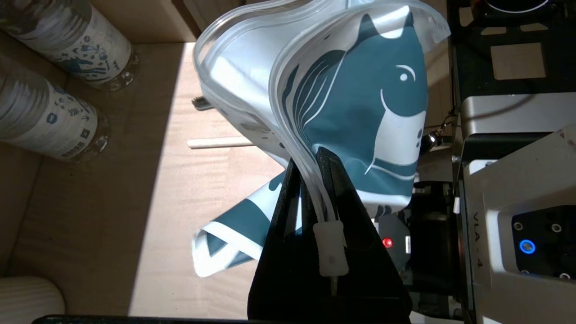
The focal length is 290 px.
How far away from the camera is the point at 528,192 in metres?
0.24

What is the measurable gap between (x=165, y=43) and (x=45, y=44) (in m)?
0.12

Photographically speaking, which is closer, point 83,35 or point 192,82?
point 83,35

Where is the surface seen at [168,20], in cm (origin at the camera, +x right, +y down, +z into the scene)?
(-13.2, -16.0, 32.3)

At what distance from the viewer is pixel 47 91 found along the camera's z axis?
0.26 m

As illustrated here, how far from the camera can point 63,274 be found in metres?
0.30

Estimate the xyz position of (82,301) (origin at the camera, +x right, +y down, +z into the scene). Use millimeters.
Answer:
(-204, 135, 289)

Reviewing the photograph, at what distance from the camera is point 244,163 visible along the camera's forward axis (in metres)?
0.30

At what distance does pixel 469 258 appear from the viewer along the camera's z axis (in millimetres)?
353

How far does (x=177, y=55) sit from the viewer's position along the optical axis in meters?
0.35

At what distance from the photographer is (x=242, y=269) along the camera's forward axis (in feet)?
0.90

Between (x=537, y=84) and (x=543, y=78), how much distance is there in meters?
0.01

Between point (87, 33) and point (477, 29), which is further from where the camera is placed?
point (477, 29)

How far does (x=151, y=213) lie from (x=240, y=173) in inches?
4.02

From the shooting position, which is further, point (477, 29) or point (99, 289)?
point (477, 29)

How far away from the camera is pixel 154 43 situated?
1.187ft

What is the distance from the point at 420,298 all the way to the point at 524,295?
52.2 cm
